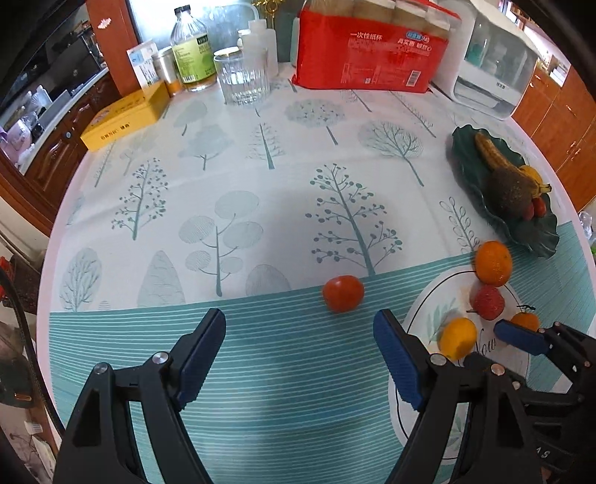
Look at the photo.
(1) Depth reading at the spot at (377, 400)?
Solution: 143 mm
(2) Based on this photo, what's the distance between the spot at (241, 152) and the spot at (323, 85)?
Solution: 203 mm
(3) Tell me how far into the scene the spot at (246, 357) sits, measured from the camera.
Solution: 160 mm
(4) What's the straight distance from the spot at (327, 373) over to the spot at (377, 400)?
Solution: 48 mm
